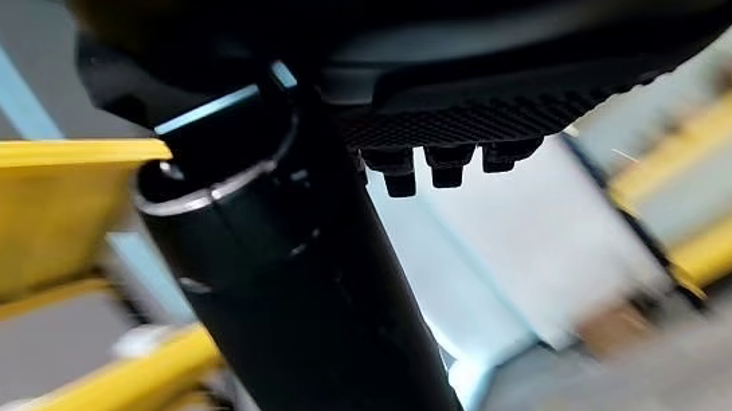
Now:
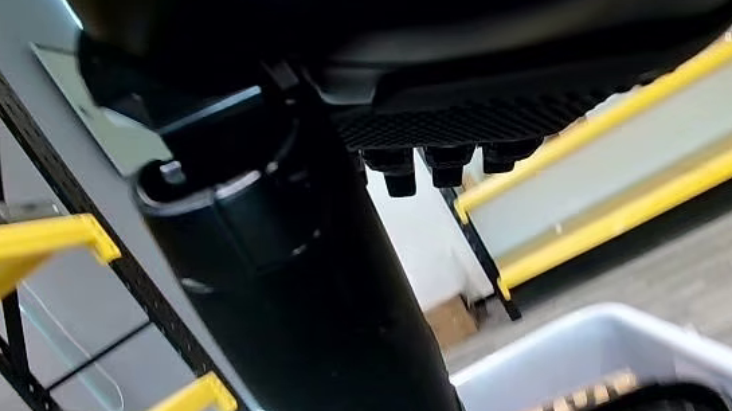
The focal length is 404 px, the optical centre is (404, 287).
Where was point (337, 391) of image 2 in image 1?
on the gripper
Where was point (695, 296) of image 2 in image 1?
out of view
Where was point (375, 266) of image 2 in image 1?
on the gripper
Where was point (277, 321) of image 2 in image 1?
on the gripper
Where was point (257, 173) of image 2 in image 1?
on the gripper
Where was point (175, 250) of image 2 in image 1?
on the gripper
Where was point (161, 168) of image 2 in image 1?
on the gripper
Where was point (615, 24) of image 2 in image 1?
on the gripper
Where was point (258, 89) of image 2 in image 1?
on the gripper
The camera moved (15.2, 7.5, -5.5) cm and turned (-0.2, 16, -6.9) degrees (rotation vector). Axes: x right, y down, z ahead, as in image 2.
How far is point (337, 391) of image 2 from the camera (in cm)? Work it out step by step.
In image 1: it moves with the camera, so can't triangulate
Estimated depth ≈ 6.2 cm
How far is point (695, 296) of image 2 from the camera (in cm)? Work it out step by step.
In image 1: out of view, so can't triangulate
Estimated depth ≈ 116.9 cm
